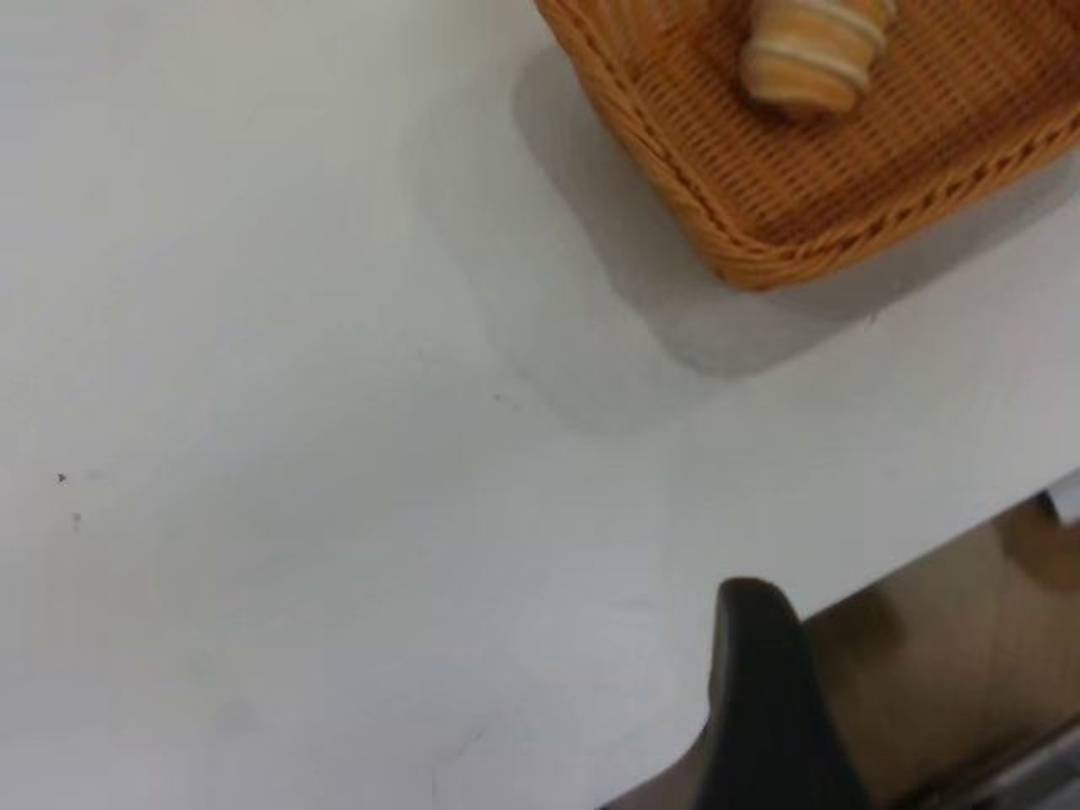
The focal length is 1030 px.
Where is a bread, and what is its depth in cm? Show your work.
Pixel: (810, 59)
Opposite edges: (741, 59), (874, 59)
Size in the image = 874 - 741 = 133 px
Physical size ~ 5.9 cm
Depth = focal length * physical size / size in the image = 1030 * 5.9 / 133 = 45.7 cm
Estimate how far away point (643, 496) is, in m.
0.433
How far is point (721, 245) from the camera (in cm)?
38.1
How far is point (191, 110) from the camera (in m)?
0.516
